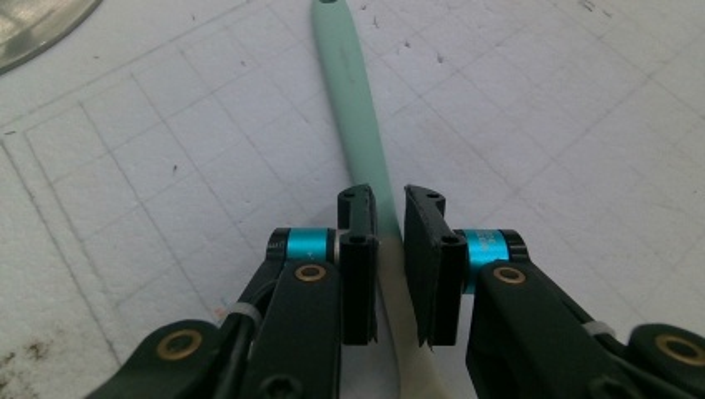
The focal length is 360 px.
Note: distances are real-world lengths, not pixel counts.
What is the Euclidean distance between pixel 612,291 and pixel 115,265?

0.152 m

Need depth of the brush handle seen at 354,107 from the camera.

0.129 m

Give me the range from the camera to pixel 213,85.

0.133 m

